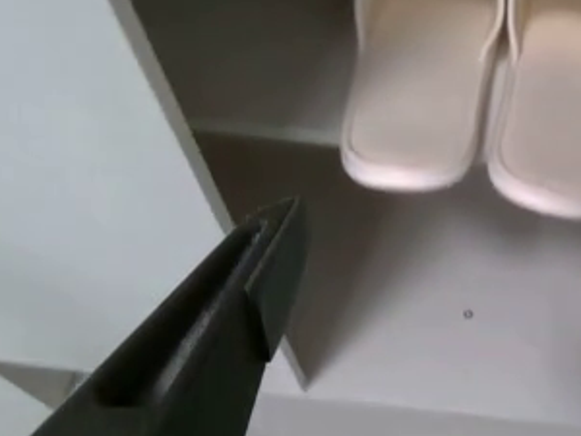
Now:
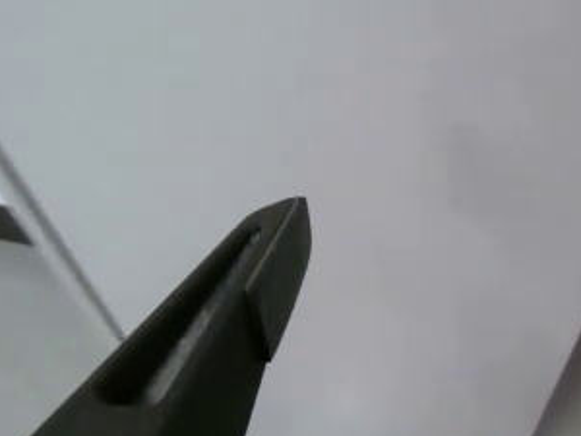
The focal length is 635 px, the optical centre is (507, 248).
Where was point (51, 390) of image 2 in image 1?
out of view
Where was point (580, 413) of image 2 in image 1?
[419, 281]
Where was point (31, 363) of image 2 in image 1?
out of view
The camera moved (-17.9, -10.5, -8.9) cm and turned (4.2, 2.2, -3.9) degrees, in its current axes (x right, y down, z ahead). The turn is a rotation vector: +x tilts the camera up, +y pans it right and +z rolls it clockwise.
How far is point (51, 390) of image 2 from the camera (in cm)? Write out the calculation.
In image 1: out of view, so can't triangulate
Estimated depth ≈ 76.3 cm
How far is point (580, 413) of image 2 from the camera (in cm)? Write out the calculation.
In image 1: (419, 281)
Lens distortion: small
Without the rotation = (419, 281) rotated by (-4.2, -2.2, 3.9) degrees = (390, 321)
Shift in x = 390 - 580 = -190 px
Pixels from centre = 390 - 507 = -117 px
Depth = (focal length * move right - pixels from centre * move ahead) / shift = (635 * (-17.9) - (-117) * (-8.9)) / (-190) = (-11366.5 - 1041.3) / (-190) = -12407.8 / (-190) = 65.3 cm
